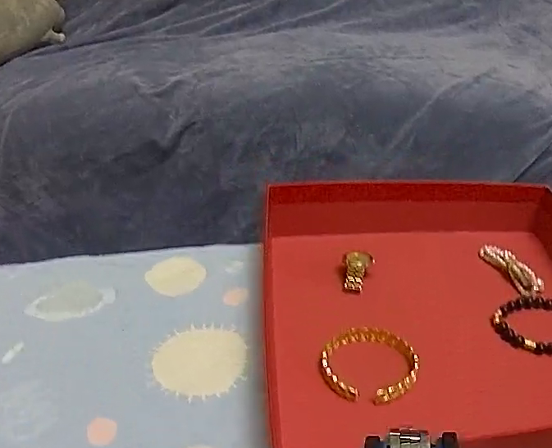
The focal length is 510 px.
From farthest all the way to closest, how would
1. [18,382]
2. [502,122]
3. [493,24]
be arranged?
[493,24] > [502,122] > [18,382]

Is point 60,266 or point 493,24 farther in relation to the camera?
point 493,24

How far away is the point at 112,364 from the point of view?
31.1 cm

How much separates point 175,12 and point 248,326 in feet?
3.301

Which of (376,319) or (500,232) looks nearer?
(376,319)

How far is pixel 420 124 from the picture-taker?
0.808m

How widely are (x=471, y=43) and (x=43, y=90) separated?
854 millimetres

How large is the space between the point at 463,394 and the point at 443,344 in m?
0.042

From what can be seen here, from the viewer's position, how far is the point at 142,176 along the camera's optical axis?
0.846 metres

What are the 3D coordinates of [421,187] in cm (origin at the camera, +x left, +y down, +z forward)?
(-11.5, -3.1, 39.7)

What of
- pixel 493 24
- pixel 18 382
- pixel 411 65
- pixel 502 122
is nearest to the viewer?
pixel 18 382

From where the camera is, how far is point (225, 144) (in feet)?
2.715

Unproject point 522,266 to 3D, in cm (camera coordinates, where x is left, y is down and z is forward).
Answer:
(-18.4, 2.8, 34.9)

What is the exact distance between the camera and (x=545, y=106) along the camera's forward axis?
809 mm

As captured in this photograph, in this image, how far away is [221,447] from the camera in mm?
255

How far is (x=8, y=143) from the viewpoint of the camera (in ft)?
2.692

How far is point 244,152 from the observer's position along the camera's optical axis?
83.0 cm

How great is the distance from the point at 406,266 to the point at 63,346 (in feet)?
0.854

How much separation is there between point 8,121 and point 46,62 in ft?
0.652

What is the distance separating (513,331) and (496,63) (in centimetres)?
75.6

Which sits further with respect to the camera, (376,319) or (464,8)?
(464,8)

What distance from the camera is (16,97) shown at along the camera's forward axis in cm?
83.9

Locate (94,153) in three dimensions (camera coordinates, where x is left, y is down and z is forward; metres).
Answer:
(0.313, -0.129, 0.830)
